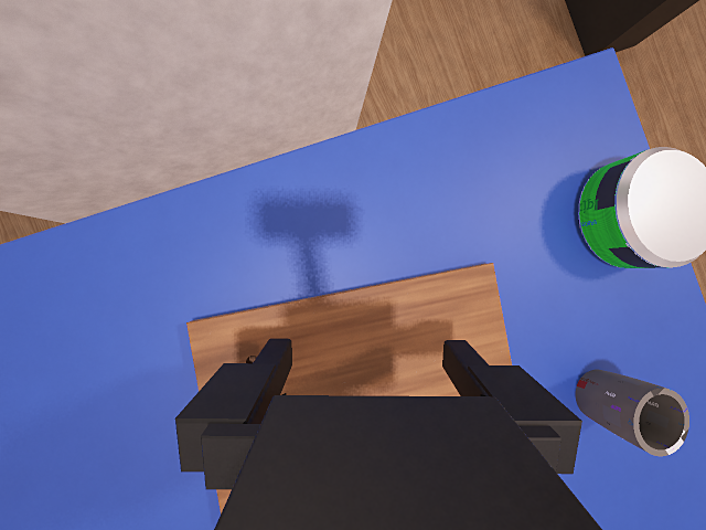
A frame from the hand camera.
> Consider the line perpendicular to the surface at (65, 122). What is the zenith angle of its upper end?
90°
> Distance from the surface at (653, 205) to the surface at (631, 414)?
13.8 cm
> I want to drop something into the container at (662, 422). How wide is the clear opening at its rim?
3.5 cm
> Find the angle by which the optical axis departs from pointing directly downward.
8°
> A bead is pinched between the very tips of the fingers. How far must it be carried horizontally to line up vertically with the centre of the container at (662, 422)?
19.6 cm
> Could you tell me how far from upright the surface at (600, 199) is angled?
0°
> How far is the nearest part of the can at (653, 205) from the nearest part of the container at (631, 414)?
7.9 cm
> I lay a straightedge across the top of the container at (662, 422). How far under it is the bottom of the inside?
3.7 cm
